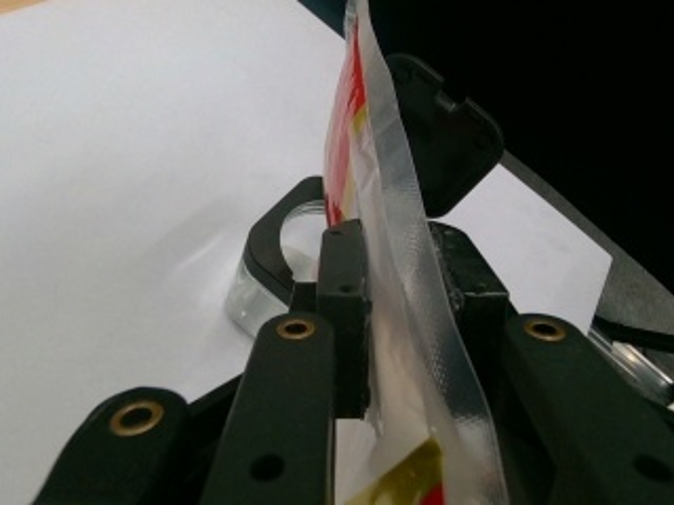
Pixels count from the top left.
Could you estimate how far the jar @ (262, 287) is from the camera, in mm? About 230 mm
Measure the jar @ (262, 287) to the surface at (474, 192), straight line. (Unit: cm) About 26.1 cm
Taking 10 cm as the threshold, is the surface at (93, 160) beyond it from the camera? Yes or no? Yes
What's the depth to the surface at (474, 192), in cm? About 41.8 cm
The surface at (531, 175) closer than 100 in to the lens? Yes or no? Yes
